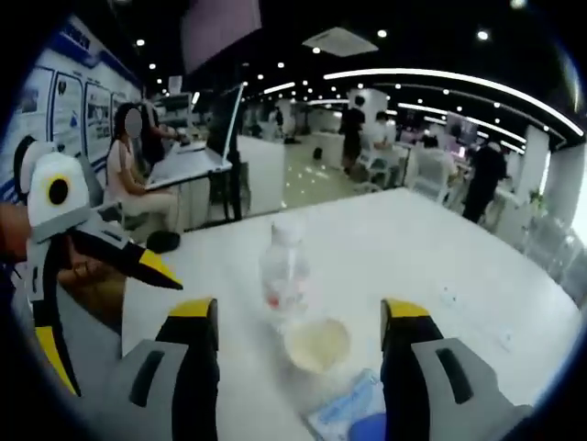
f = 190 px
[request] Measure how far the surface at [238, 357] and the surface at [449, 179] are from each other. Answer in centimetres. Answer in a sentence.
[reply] distance from the surface at [238, 357] to the surface at [449, 179] is roughly 264.3 centimetres
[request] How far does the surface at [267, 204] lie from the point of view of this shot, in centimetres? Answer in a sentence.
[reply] The z-distance from the camera to the surface at [267, 204] is 222.2 centimetres.
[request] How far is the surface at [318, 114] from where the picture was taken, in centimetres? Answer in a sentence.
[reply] In this image, the depth of the surface at [318, 114] is roughly 458.5 centimetres.
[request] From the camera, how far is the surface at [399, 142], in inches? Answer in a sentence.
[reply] The estimated depth of the surface at [399, 142] from the camera is 119.5 inches.
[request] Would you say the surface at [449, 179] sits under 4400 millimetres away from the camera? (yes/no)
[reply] Yes.
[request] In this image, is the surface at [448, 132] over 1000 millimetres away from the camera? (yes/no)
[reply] Yes.
